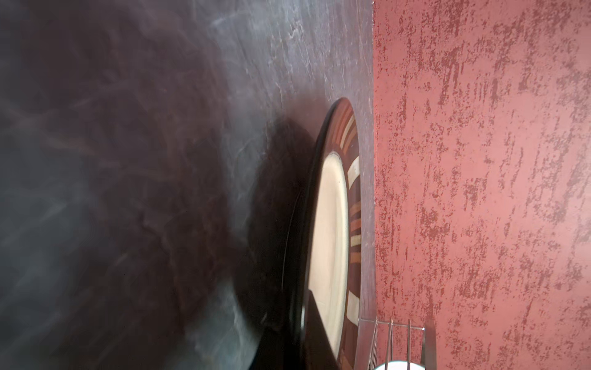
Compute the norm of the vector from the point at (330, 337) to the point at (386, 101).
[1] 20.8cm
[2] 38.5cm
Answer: [2]
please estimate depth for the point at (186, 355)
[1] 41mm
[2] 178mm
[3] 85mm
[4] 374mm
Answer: [3]
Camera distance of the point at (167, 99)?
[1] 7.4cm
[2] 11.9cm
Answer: [1]
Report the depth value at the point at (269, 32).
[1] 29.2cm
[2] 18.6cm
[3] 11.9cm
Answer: [3]
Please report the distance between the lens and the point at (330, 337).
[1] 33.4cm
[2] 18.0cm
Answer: [2]
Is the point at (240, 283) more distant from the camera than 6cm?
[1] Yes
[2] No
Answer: [1]
